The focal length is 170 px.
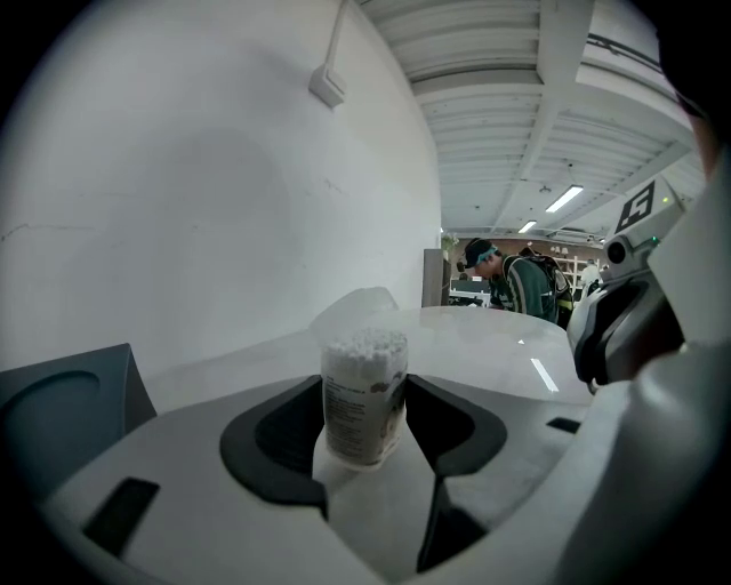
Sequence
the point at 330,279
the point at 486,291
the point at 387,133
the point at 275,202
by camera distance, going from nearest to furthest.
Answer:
1. the point at 275,202
2. the point at 330,279
3. the point at 387,133
4. the point at 486,291

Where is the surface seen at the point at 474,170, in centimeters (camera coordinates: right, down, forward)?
(171.8, -190.3, 210.2)

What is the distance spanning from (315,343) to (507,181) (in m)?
3.68

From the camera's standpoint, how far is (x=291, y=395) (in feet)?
0.21

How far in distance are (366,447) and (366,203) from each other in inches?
20.99

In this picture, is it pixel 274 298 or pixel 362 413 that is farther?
pixel 274 298

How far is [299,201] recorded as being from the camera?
29.0cm

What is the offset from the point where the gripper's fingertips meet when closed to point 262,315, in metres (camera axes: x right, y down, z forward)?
(-0.173, -0.015, 0.143)

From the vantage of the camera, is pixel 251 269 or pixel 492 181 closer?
pixel 251 269

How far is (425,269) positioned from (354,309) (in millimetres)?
826

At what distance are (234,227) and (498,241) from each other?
5739 mm

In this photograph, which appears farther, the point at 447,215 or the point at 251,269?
the point at 447,215

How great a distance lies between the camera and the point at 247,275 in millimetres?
227

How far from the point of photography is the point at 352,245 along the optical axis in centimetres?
44.4

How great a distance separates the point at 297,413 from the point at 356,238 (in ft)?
1.46

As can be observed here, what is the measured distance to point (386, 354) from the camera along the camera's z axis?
7.5cm

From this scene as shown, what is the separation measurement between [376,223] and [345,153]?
0.760 ft

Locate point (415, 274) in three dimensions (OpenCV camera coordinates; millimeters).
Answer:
(295, -102, 984)

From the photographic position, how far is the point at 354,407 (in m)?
0.07

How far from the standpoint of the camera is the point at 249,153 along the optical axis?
19.2cm

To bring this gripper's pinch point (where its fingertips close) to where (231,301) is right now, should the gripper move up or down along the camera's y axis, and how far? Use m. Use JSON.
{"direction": "up", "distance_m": 0.041}

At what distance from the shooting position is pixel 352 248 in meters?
0.45

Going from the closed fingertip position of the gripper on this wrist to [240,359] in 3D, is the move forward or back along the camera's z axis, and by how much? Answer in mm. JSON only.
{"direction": "forward", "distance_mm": 90}

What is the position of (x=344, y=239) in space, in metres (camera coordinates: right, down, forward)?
(-0.050, -0.131, 0.414)

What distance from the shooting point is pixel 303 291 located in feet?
1.06

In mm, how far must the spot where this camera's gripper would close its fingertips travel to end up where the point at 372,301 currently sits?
441

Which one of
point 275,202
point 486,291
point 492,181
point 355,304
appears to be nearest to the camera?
point 275,202
